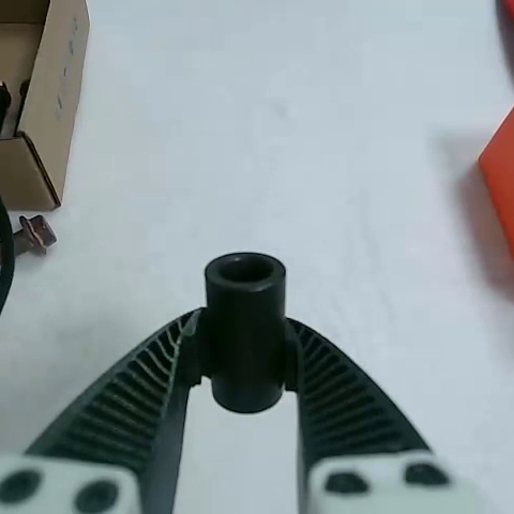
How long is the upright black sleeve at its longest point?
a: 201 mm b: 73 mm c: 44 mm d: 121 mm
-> c
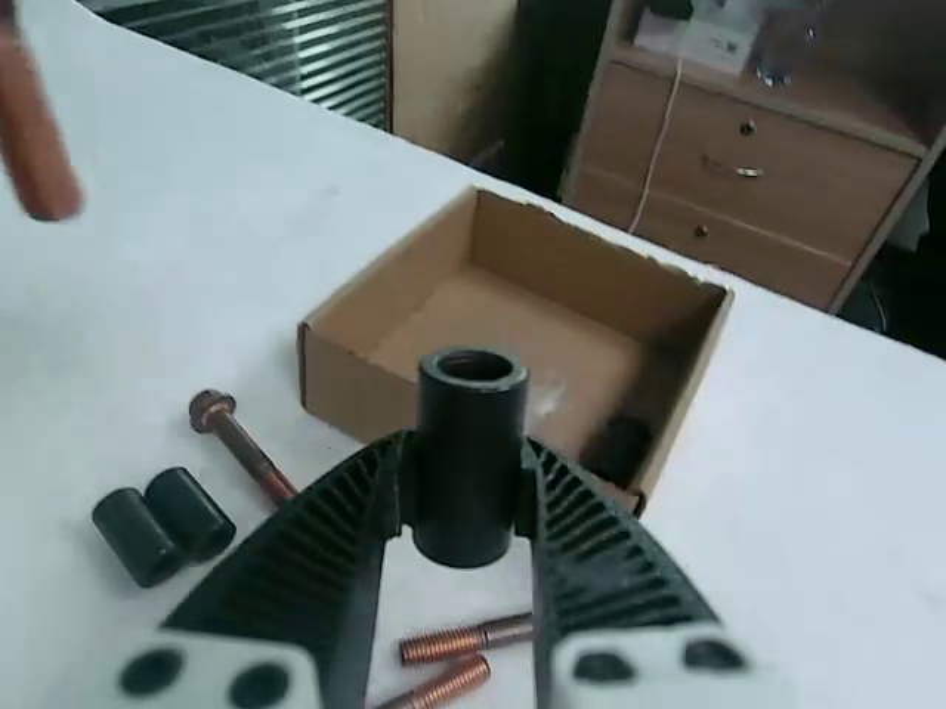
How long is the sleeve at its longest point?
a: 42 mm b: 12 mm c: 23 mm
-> a
